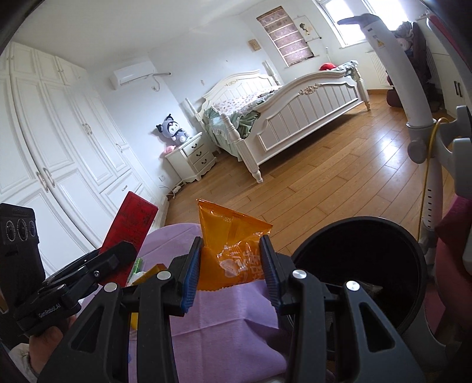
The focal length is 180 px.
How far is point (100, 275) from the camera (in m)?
0.092
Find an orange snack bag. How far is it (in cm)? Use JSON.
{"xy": [233, 253], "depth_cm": 10.6}
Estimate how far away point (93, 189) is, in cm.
109.0
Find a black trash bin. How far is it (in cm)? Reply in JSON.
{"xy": [369, 265], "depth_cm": 31.8}
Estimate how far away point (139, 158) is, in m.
2.479
